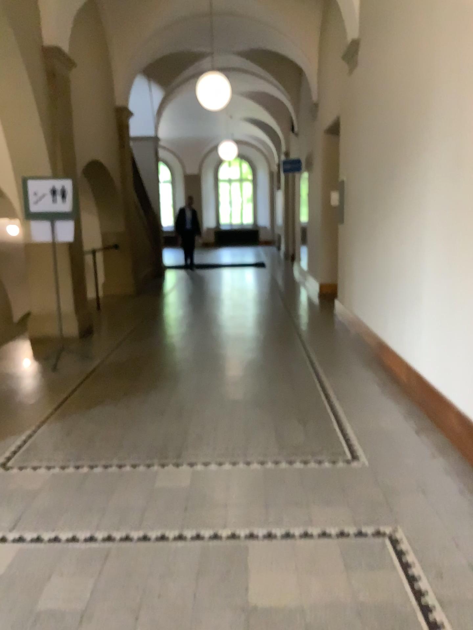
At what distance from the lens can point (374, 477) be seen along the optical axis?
303 cm

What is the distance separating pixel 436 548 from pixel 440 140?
7.99 feet

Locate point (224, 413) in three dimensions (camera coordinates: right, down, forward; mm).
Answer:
(-85, 797, 4047)

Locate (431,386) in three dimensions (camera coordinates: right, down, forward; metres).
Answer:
(1.35, 0.54, 3.70)

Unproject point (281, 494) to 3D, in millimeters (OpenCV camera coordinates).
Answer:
(240, 989, 2834)

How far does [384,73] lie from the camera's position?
4715 mm

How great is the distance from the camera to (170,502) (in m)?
2.77

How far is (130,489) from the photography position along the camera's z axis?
2904mm

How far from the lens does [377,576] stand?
2.18m

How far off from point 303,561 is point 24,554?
122 centimetres

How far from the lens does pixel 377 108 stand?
4.96m

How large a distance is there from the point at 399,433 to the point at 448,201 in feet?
5.13

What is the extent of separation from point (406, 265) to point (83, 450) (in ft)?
8.99

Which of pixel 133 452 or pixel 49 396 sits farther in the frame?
pixel 49 396

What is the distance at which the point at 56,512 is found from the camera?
106 inches

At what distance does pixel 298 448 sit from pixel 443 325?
1.25 metres

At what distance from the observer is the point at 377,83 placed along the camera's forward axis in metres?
4.96

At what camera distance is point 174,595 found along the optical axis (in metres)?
2.08

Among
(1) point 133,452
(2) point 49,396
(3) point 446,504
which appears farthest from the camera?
(2) point 49,396

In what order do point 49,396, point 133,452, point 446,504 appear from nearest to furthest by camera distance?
point 446,504
point 133,452
point 49,396

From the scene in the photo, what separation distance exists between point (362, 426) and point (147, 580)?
2058 millimetres

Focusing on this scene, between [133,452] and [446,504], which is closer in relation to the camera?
[446,504]
